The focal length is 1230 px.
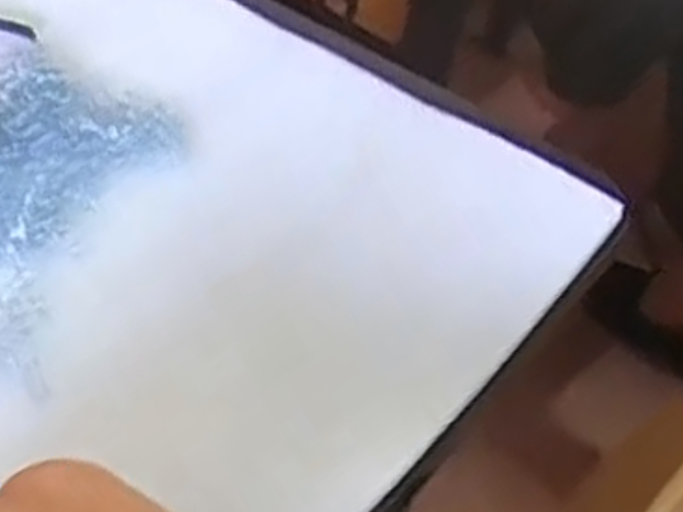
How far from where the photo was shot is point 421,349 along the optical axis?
0.414 m

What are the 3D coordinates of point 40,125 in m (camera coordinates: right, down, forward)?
(-0.112, -0.048, 0.450)

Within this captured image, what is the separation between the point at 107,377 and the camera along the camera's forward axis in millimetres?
385

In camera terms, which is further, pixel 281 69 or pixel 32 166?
pixel 281 69

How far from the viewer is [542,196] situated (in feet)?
1.447

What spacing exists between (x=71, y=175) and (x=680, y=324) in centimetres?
120.1

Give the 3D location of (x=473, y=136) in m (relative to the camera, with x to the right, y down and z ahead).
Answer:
(0.049, -0.045, 0.460)

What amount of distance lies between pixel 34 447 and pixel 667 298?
50.02 inches

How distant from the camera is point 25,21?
1.646ft

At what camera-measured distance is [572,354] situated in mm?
1321

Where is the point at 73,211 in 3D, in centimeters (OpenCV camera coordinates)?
(-9.5, -1.6, 43.0)

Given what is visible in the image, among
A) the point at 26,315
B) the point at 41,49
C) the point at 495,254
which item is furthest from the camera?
the point at 41,49

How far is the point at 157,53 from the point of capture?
1.622 ft

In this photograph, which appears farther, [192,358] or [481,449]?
[481,449]

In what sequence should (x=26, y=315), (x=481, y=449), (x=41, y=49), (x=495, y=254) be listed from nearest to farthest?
(x=26, y=315) < (x=495, y=254) < (x=41, y=49) < (x=481, y=449)

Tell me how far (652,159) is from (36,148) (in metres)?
1.109

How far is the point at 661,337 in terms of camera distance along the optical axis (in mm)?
1461

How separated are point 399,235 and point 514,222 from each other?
0.041 meters

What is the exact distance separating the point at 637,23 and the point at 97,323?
1.061 metres

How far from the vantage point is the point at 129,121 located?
458 millimetres

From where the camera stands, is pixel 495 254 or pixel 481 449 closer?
pixel 495 254

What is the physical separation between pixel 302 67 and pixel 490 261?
0.118m

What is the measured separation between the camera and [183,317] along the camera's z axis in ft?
1.353
